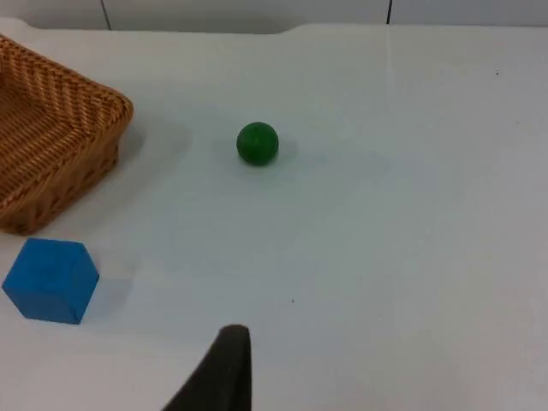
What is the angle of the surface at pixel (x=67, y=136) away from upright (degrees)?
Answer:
Approx. 88 deg
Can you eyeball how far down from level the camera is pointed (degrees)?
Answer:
Approx. 48 deg
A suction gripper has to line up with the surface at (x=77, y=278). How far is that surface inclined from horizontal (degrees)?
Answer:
Approx. 90 deg
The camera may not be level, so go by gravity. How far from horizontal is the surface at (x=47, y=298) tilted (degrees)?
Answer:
Approx. 88 deg
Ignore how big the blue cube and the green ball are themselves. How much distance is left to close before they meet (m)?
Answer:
Approx. 0.184 m
